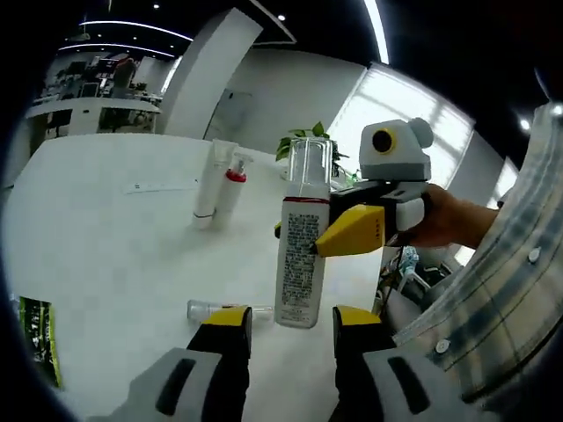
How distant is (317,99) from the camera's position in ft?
7.30

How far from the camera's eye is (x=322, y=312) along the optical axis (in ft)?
1.05

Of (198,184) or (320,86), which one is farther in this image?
(320,86)

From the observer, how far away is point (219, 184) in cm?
31.9

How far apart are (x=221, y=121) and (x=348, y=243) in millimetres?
3564

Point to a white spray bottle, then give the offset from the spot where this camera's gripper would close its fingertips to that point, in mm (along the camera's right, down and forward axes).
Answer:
[302,251], offset (9, -35, -22)

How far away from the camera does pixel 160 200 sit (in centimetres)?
35.3

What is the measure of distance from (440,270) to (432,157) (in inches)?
55.56

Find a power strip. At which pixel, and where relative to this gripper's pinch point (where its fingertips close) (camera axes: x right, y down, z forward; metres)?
(160, 186), offset (-0.335, -0.145, 0.269)

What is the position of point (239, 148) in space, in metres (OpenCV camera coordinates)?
(-0.362, -0.540, 1.229)

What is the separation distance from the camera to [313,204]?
10.2 centimetres

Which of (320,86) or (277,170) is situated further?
(320,86)

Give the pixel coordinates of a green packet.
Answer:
(35, 338)

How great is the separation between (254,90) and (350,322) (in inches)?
136.63

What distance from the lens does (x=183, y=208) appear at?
37.7 cm

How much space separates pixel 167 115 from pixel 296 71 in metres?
2.05

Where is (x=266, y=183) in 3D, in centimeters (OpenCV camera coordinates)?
(-10.6, -17.7, 80.9)

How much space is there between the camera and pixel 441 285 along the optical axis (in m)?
1.00

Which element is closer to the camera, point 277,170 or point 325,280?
point 325,280

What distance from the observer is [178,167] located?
1.728 feet

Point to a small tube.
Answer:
[211, 309]

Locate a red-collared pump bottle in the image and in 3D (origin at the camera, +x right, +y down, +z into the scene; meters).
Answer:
[230,186], at (-0.112, -0.069, 0.337)

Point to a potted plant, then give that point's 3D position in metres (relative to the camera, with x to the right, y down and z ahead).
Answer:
(284, 149), at (-0.032, -0.430, 1.020)
